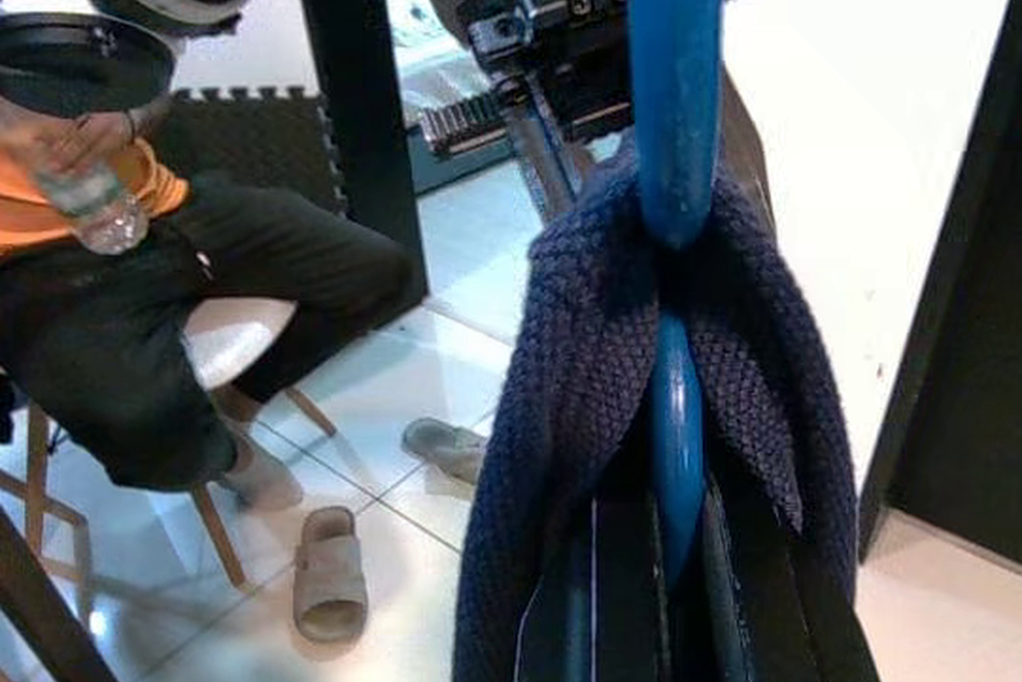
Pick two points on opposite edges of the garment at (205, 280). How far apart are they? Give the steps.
Actual size: about 41.3 cm
Endpoints: (54, 418), (297, 197)
Apparent size = sqrt((297 - 54)^2 + (418 - 197)^2) = 328 px
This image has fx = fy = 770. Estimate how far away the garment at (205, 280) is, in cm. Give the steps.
Depth = focal length * actual size / apparent size = 770 * 41.3 / 328 = 97.0 cm
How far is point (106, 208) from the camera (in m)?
0.832
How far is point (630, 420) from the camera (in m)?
0.085
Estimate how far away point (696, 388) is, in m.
0.088
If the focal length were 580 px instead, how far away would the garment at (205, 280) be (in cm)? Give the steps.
Depth = focal length * actual size / apparent size = 580 * 41.3 / 328 = 73.0 cm
